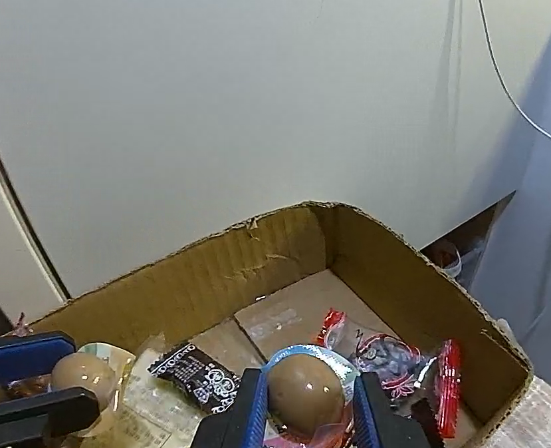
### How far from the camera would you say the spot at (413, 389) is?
~17.9 cm

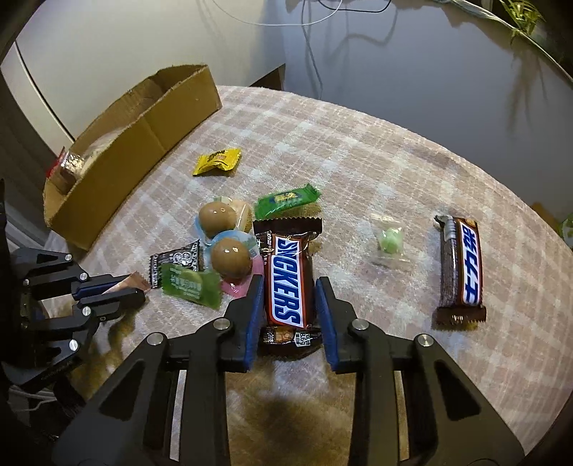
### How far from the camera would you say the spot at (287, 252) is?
~12.2 cm

